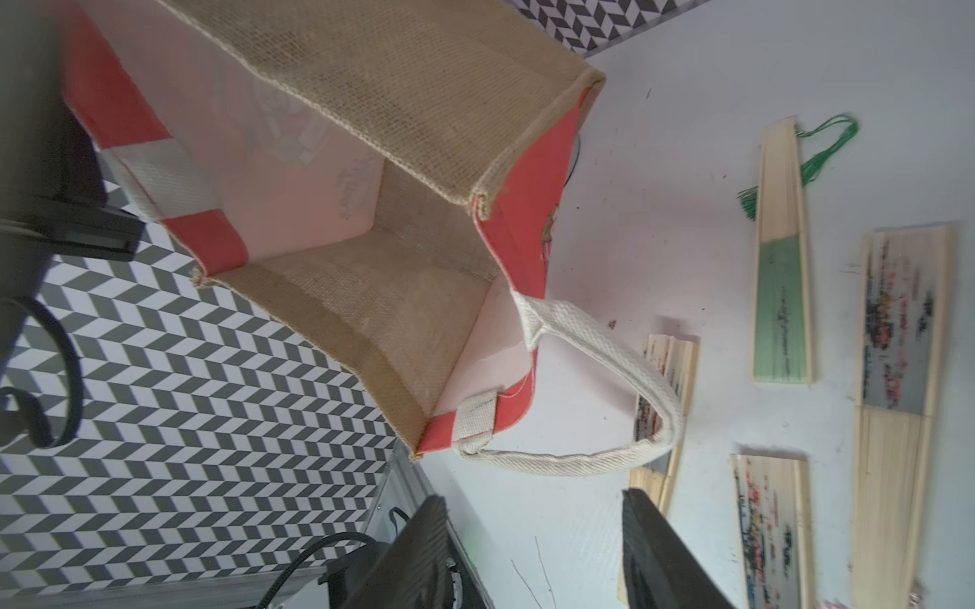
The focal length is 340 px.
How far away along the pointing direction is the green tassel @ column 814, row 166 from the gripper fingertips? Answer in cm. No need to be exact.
21cm
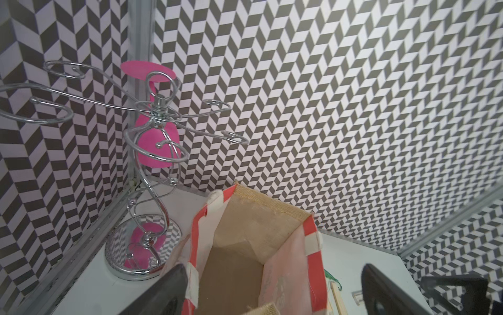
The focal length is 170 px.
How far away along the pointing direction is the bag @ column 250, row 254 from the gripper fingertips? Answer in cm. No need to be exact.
27cm
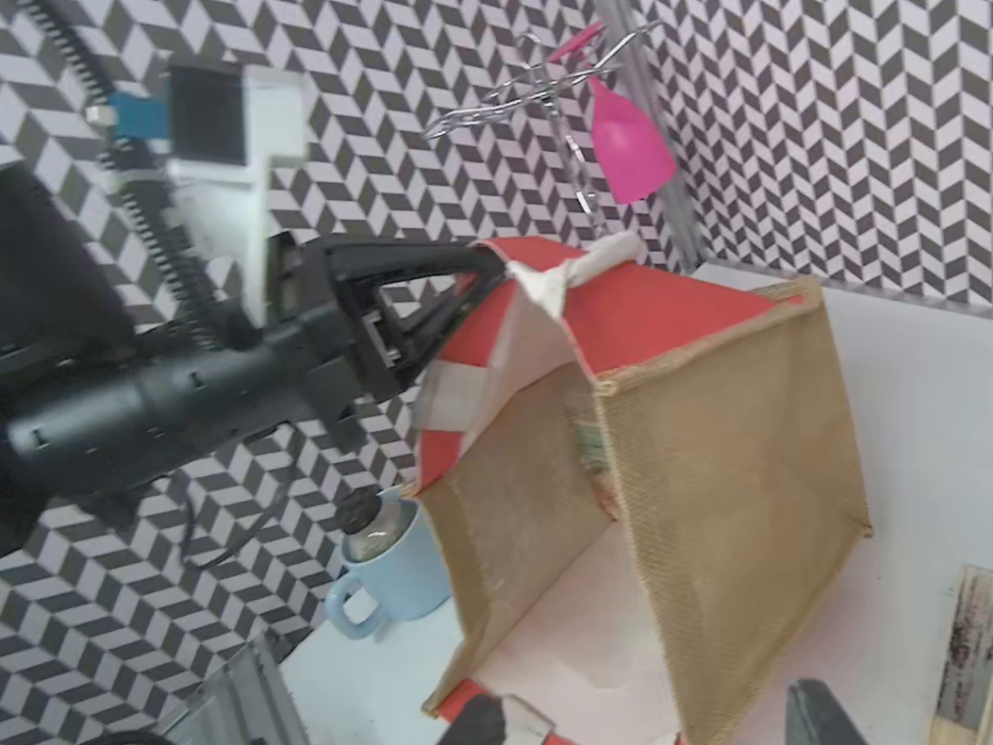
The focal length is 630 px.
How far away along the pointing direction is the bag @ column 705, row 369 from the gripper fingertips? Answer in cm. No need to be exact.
21cm
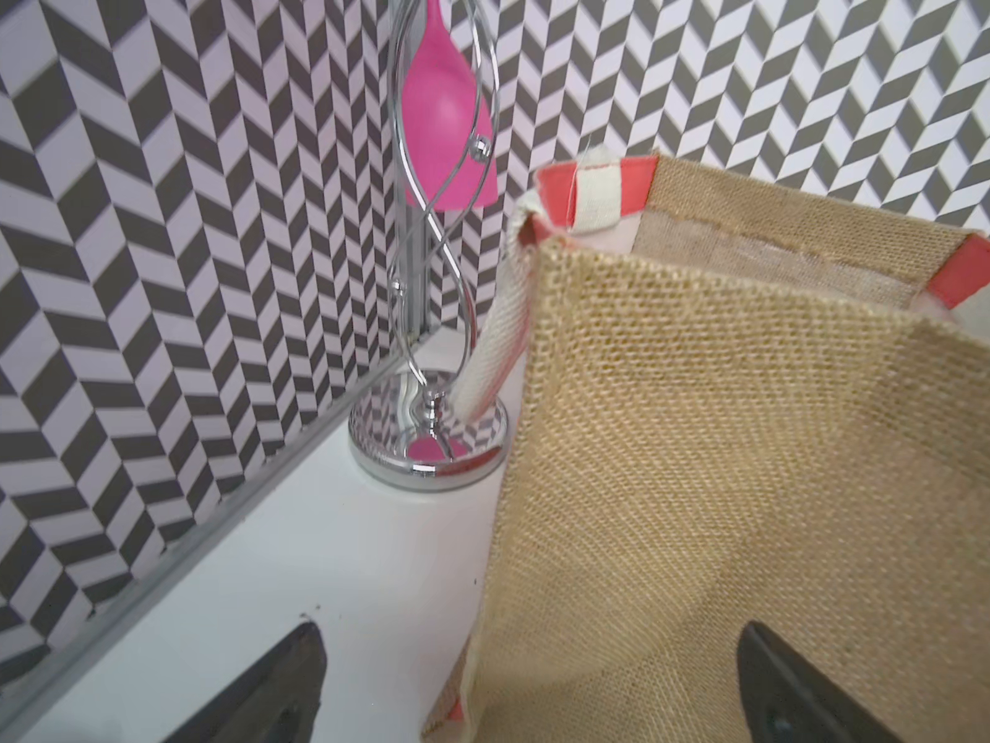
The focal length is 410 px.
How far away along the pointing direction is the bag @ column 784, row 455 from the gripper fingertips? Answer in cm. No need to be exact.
4cm
